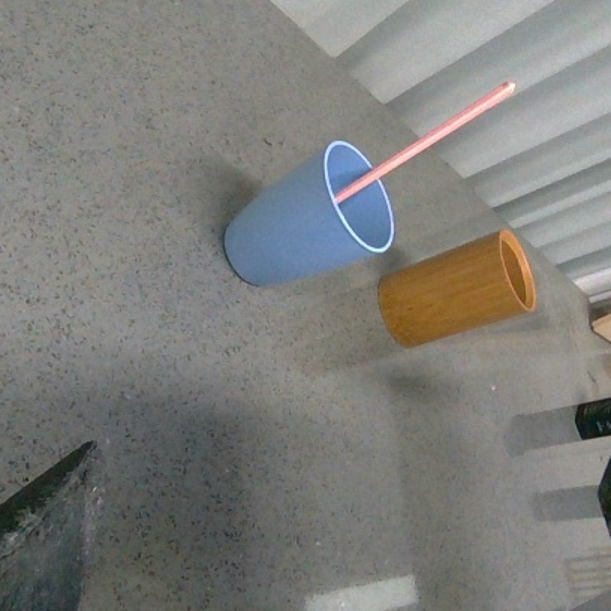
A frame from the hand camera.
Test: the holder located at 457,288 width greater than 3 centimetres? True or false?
true

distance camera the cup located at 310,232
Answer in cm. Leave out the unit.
37.2

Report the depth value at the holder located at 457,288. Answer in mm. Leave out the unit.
541

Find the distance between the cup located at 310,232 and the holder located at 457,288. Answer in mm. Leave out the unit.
221

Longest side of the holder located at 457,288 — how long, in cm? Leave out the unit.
14.9

